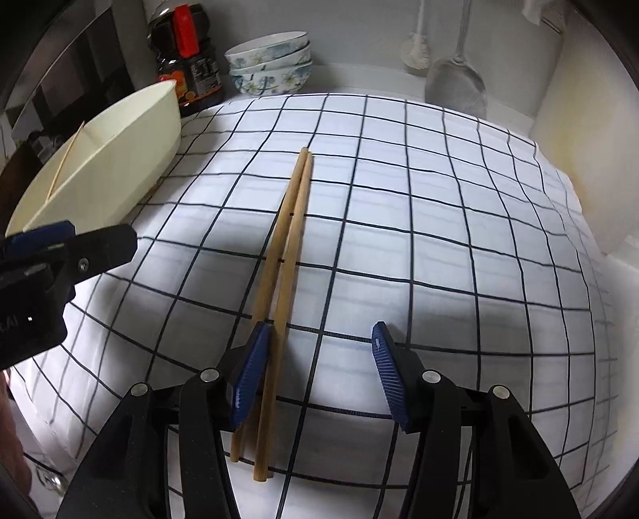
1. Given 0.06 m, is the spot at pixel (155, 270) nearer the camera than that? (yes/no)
No.
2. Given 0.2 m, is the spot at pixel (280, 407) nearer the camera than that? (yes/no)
Yes.
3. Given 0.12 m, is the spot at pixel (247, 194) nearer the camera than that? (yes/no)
No.
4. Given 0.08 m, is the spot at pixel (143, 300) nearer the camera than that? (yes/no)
No.
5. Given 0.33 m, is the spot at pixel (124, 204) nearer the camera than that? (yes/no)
Yes.
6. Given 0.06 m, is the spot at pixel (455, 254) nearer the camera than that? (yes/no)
No.
